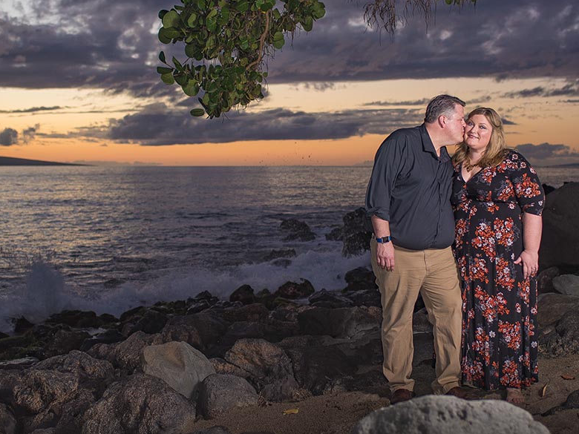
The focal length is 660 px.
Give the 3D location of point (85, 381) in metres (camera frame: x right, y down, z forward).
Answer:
(-2.37, 1.91, 7.78)

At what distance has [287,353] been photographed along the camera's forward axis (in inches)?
297

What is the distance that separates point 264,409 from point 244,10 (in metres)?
4.03

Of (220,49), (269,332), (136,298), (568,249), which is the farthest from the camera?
(136,298)

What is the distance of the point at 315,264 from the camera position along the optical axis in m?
23.1

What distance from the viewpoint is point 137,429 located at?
5.79m

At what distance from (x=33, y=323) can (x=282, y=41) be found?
12.0 metres

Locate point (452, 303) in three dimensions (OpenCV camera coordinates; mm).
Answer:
(1418, 748, 5691)

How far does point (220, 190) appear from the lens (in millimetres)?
67797

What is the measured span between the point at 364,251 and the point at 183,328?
53.8ft

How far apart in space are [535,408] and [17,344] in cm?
1117

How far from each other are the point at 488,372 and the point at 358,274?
47.2ft

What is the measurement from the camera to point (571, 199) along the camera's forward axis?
1193 centimetres

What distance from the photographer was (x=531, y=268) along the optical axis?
5528 mm

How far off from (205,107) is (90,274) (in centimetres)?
1843

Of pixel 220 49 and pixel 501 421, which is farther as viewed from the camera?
pixel 220 49

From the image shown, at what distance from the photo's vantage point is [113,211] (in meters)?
47.4

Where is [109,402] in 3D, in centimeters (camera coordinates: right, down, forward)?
(-162, 167, 602)

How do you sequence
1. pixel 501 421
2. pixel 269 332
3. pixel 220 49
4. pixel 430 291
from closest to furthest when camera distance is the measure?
pixel 501 421 → pixel 430 291 → pixel 220 49 → pixel 269 332

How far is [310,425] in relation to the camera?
5.59 meters

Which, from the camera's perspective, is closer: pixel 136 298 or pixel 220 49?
pixel 220 49

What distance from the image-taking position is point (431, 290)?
567 cm
